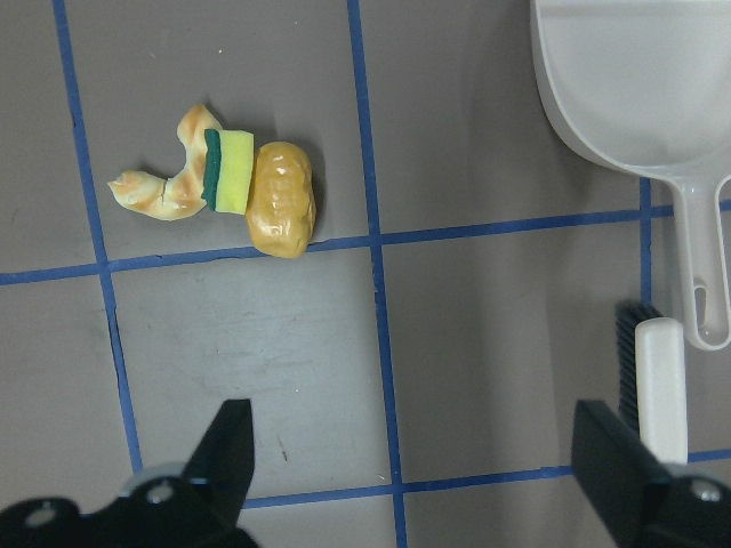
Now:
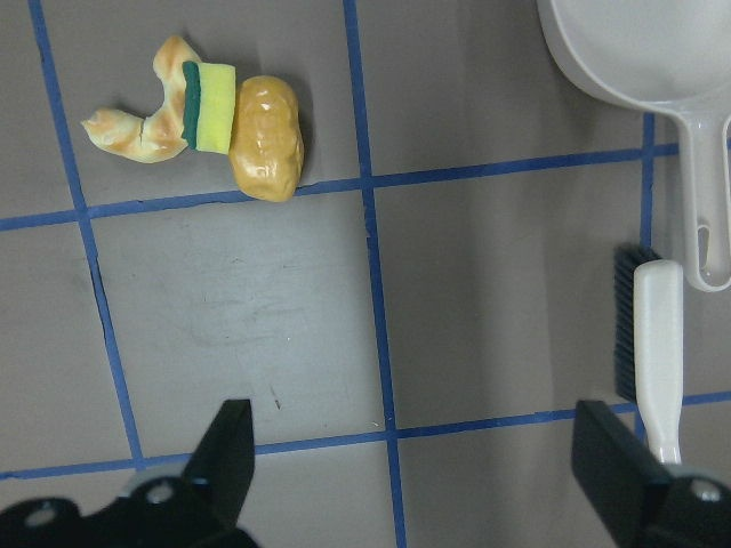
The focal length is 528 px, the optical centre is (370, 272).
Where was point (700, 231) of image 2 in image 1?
[697, 291]
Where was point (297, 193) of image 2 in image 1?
[308, 250]
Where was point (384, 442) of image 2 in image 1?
[390, 496]
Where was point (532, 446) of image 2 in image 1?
[539, 503]
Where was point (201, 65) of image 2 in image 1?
[222, 132]
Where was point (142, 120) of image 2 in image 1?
[164, 181]
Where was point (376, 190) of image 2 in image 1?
[384, 247]
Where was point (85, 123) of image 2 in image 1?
[110, 184]
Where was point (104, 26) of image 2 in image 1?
[133, 95]
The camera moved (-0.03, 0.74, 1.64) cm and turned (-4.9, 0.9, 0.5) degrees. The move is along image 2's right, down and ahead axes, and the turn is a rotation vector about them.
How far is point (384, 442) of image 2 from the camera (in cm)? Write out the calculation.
Same point in image 1: (390, 496)
Lens distortion: small
Without the rotation = (390, 496) rotated by (4.9, -0.9, -0.5) degrees = (383, 444)
Disparity in y = 444 - 442 = 2 px, too small to triangulate
Depth by eye ≈ 48.7 cm
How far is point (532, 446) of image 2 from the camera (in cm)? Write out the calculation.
Same point in image 1: (539, 503)
Lens distortion: small
Without the rotation = (539, 503) rotated by (4.9, -0.9, -0.5) degrees = (526, 449)
Disparity in x = 526 - 532 = -6 px, too small to triangulate
Depth by eye ≈ 49.1 cm
